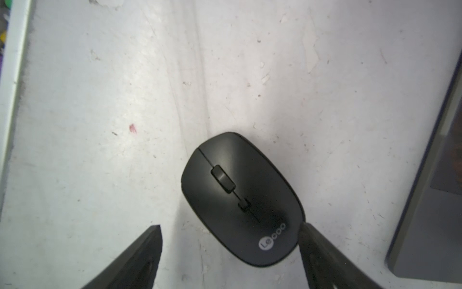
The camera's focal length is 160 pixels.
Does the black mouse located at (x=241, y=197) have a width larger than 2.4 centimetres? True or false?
True.
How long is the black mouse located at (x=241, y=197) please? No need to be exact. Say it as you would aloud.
Nine centimetres.
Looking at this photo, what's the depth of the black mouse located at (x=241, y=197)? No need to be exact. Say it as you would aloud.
Ten centimetres.
